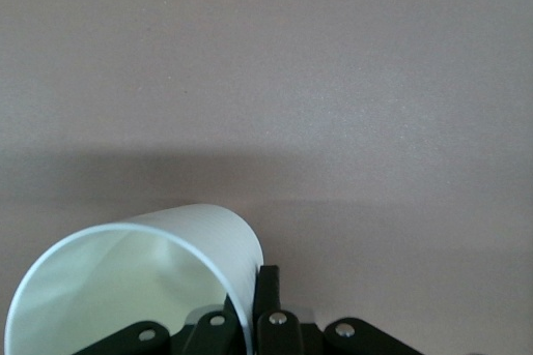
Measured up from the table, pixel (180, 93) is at 0.0 in.
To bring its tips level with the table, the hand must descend 2.6 in.
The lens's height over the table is 9.1 in.
